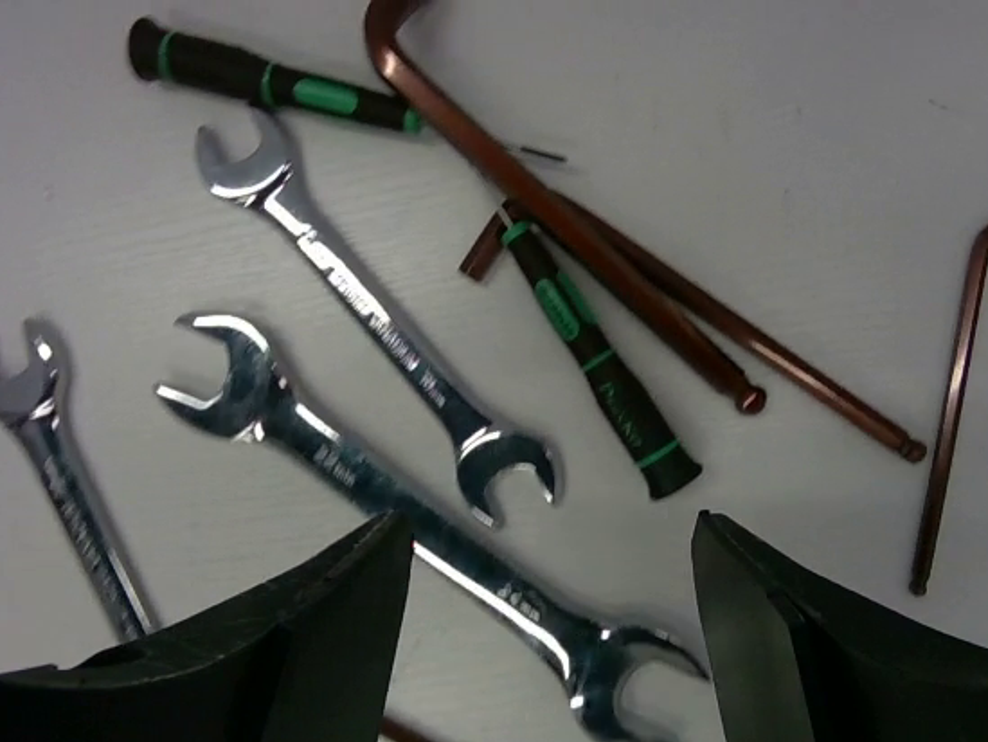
Operator: In OpenGL-style texture coordinates with v = 0 at the bottom of the image, which has the greater v, the small wrench at (24, 400) or the large wrench at (592, 656)?
A: the small wrench
B: the large wrench
Robot: A: the small wrench
Operator: If someone pokes the right side of the small wrench at (24, 400) from the camera's perspective, does it slide farther or closer with respect to the large wrench at (592, 656)?
A: farther
B: closer
Robot: A: farther
Operator: Turned upside down by a half turn, would the image show the small wrench at (24, 400) in its left half?
A: no
B: yes
Robot: A: no
